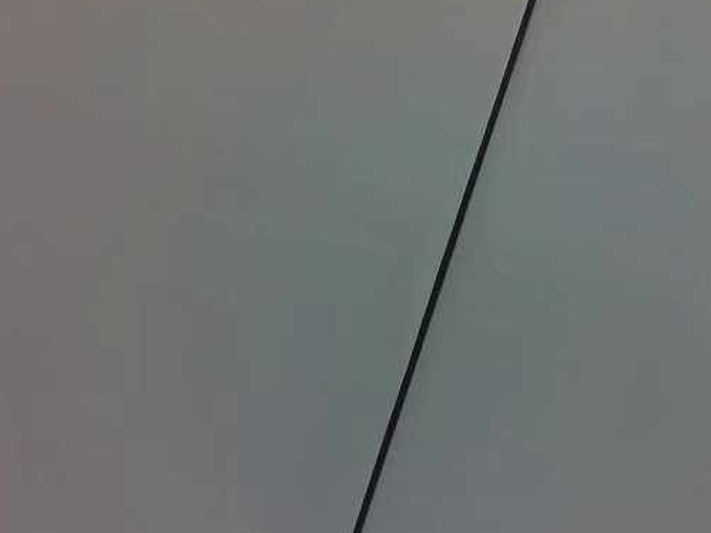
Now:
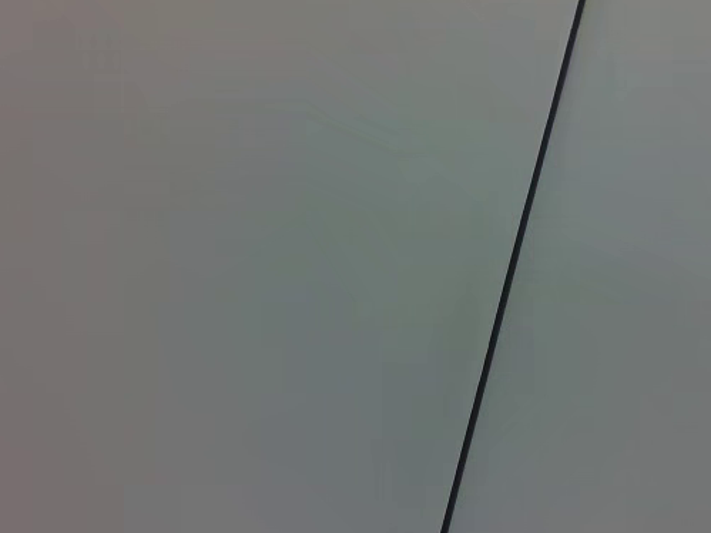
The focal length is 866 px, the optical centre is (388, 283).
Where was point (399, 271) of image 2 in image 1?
[322, 244]
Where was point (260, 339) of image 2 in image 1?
[152, 311]
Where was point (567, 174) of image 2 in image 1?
[517, 150]
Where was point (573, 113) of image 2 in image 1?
[528, 83]
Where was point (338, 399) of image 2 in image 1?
[240, 386]
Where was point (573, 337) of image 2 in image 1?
[512, 331]
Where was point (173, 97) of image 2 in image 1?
[68, 21]
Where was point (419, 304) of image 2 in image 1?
[342, 283]
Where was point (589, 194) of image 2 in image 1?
[539, 174]
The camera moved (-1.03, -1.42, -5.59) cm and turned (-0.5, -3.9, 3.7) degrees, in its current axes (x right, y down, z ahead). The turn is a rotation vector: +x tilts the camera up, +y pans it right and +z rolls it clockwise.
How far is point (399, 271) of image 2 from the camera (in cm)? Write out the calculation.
Same point in image 1: (322, 244)
Lens distortion: small
Without the rotation = (322, 244) rotated by (0.5, 3.9, -3.7) degrees = (378, 239)
Parallax in y = 239 - 271 = -32 px
Pixels from centre = 239 - 283 = -44 px
Depth = (focal length * move down - pixels from centre * move ahead) / parallax = (866 * (-1.42) - (-44) * (-5.59)) / (-32) = (-1229.72 - 245.96) / (-32) = -1475.68 / (-32) = 46.1 cm
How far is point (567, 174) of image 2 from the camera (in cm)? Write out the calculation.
Same point in image 1: (517, 150)
Lens distortion: small
Without the rotation = (517, 150) rotated by (0.5, 3.9, -3.7) degrees = (569, 130)
Parallax in y = 130 - 174 = -44 px
Pixels from centre = 130 - 283 = -153 px
Depth = (focal length * move down - pixels from centre * move ahead) / parallax = (866 * (-1.42) - (-153) * (-5.59)) / (-44) = (-1229.72 - 855.27) / (-44) = -2084.99 / (-44) = 47.4 cm
